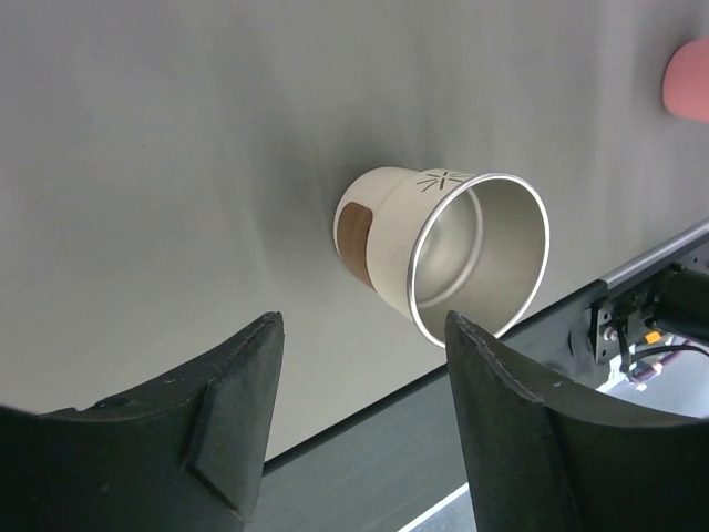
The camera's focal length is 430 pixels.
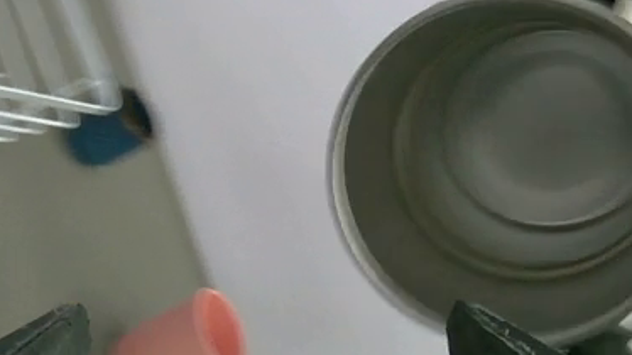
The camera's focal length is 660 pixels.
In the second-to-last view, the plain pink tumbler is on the right.
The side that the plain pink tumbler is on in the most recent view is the left.
